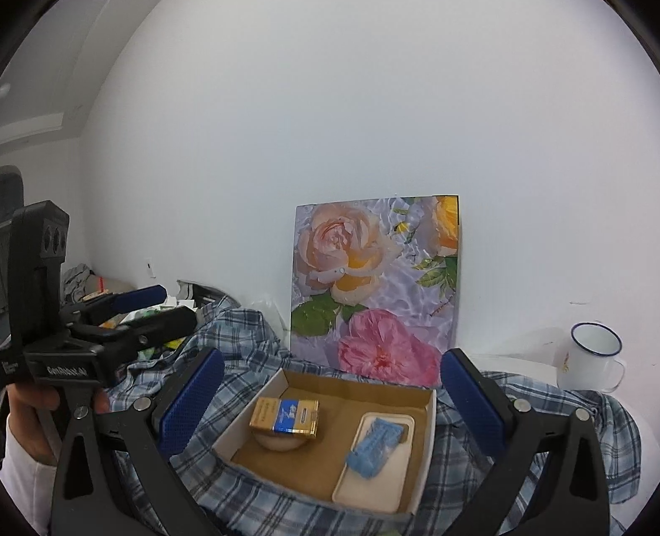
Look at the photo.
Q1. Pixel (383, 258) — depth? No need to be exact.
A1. roughly 16 inches

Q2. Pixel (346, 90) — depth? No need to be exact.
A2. roughly 16 inches

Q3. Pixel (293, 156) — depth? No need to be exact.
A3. roughly 19 inches

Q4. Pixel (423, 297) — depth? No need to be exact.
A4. roughly 14 inches

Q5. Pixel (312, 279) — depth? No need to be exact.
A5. roughly 18 inches

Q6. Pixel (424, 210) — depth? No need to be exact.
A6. roughly 14 inches

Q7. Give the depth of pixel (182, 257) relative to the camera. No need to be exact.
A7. roughly 31 inches

